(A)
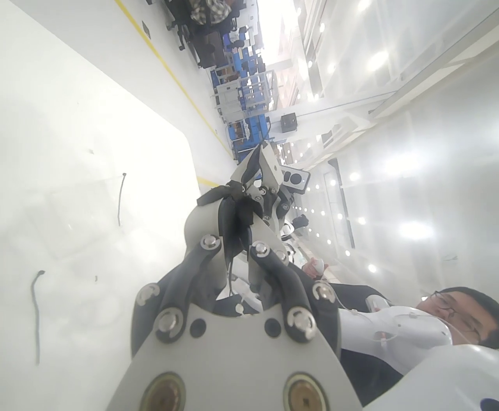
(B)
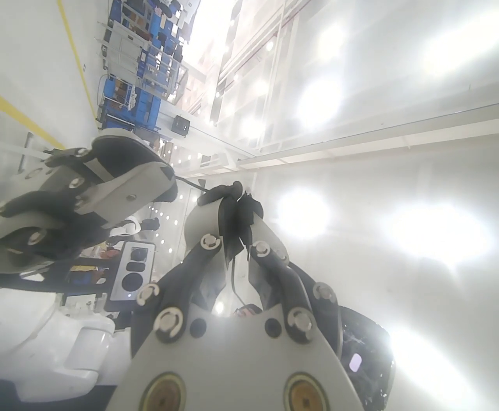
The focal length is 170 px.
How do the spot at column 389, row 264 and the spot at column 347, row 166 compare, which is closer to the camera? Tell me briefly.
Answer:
The spot at column 389, row 264, it seems.
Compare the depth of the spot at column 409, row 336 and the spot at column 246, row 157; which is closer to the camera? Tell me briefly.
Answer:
Should be the spot at column 409, row 336.
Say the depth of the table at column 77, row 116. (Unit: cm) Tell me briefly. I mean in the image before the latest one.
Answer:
Approximately 28.9 cm.
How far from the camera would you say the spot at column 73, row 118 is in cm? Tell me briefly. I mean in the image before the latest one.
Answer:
Looks like 28.2 cm.
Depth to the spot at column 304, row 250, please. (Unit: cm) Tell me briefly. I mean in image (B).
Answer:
That's 572.1 cm.
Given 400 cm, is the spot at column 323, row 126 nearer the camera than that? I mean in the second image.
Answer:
Nope
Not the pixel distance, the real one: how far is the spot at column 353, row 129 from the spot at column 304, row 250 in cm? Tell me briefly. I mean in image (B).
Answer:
Around 393.2 cm.
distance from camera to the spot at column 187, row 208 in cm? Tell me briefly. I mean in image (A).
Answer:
61.4 cm from the camera.
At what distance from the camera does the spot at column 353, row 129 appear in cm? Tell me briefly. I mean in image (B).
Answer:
The spot at column 353, row 129 sits about 499.3 cm away.
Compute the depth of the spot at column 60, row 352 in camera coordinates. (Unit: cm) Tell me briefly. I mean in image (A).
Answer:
Depth: 20.2 cm.
